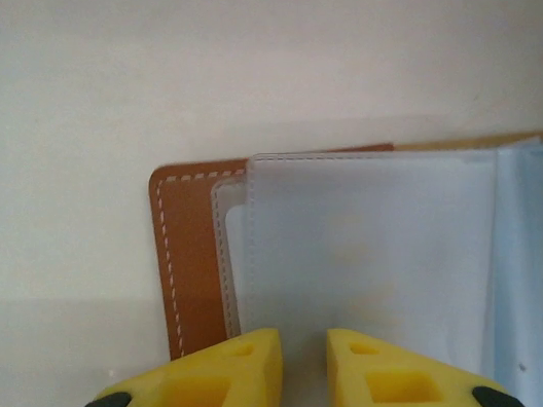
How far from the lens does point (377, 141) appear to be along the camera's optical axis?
0.10 meters

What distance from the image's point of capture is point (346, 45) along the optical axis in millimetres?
96

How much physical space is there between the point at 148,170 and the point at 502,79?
9.0cm

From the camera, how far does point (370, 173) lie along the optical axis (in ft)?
0.32

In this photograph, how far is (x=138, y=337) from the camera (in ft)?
0.33

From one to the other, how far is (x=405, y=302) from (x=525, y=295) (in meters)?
0.03

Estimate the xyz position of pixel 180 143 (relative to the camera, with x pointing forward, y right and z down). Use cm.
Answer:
(9.6, -2.1, -1.4)

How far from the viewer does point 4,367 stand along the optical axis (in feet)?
0.32

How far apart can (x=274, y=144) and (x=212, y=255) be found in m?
0.03

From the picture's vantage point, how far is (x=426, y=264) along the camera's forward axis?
9.8cm

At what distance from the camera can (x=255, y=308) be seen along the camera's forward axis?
9.8cm

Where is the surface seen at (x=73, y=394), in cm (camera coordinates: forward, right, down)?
(10.0, -4.8, 4.6)

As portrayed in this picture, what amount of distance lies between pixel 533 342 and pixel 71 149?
126mm

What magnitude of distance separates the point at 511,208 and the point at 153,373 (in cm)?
9.1

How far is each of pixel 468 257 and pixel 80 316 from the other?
0.10 m

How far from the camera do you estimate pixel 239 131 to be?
0.316ft

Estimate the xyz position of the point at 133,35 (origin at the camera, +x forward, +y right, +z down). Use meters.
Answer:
(0.093, -0.031, -0.038)

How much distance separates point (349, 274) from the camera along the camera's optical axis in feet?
0.32
